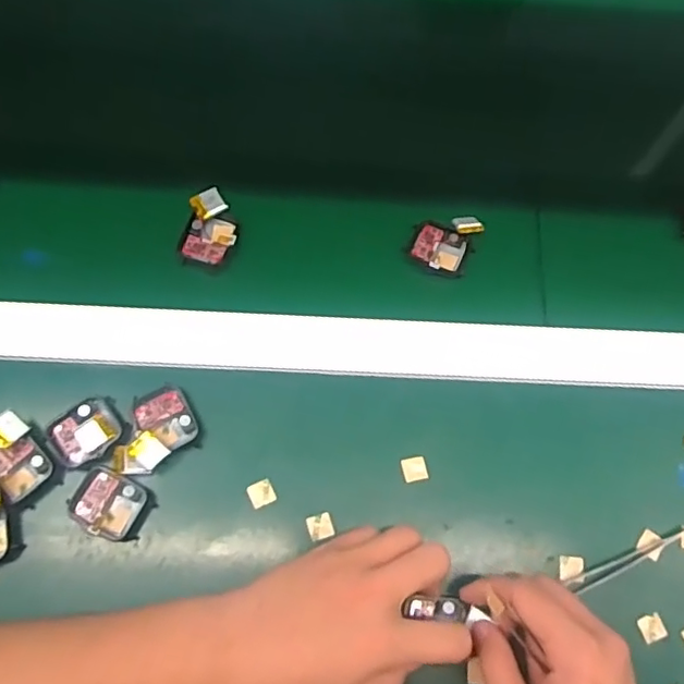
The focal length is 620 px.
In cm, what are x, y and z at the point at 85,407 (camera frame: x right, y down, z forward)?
(-16.7, 4.3, 40.7)

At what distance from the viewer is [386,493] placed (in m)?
0.409

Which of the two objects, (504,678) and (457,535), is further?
(457,535)

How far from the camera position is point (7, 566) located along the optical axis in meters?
0.391

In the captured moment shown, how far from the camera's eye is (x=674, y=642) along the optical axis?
383mm

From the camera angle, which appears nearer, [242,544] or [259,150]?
[242,544]

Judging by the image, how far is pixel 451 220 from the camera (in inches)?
18.46

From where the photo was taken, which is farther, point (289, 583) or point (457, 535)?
point (457, 535)

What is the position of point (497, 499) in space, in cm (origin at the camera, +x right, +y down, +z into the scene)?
(10.4, 10.5, 40.9)

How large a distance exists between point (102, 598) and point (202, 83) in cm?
72.2

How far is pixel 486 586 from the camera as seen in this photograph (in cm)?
34.8

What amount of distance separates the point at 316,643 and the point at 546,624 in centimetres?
12.3

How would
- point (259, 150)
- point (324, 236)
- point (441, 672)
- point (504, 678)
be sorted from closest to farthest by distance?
point (504, 678) → point (441, 672) → point (324, 236) → point (259, 150)

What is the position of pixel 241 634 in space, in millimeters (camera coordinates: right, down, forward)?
(-52, 151, 315)

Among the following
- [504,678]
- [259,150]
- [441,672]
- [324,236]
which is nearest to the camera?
[504,678]

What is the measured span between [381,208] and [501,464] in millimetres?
207

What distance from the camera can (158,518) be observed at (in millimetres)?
400

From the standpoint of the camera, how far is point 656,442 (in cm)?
42.3

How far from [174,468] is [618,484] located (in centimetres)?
29.9

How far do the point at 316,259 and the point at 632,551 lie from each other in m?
0.299

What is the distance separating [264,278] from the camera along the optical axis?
0.467 m

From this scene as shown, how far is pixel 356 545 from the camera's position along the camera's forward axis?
0.363 m

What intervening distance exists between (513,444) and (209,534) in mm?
210
